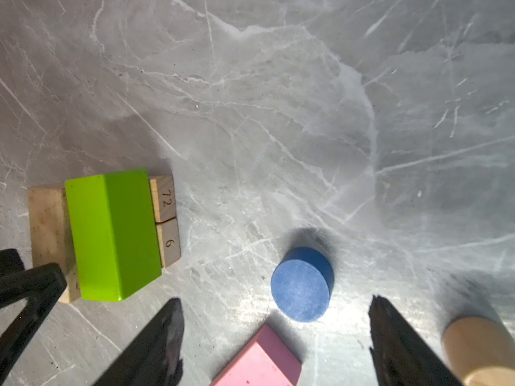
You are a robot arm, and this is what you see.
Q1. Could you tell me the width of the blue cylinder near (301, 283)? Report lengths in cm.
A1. 3.0 cm

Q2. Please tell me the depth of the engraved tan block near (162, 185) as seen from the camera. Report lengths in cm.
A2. 16.9 cm

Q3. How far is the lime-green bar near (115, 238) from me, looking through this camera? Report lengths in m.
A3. 0.142 m

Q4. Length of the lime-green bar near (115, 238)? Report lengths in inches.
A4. 2.3 in

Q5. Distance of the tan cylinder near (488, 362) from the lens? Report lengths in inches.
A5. 4.0 in

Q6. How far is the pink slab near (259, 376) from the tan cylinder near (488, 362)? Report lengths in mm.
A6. 106 mm

